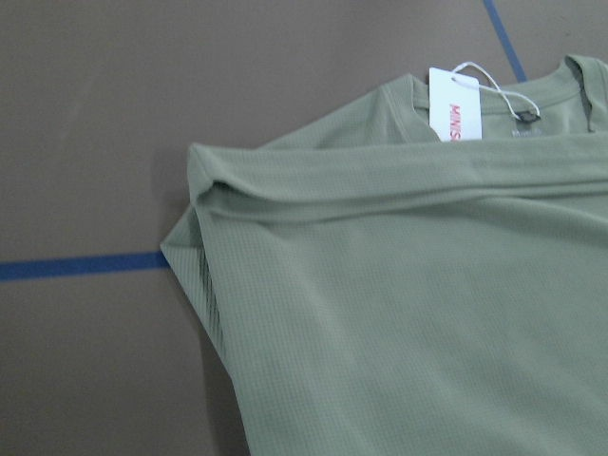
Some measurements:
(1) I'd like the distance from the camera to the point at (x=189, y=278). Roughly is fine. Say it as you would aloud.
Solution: Twenty-three centimetres
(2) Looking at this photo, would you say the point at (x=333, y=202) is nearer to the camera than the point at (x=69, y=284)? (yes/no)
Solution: No
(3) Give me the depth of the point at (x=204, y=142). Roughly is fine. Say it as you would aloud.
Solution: Twenty-seven centimetres
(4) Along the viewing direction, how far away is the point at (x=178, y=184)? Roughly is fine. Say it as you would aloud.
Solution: Twenty-five centimetres
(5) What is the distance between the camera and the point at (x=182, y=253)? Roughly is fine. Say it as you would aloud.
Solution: Twenty-four centimetres
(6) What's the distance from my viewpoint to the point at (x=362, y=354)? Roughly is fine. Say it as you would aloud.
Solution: Twenty-three centimetres
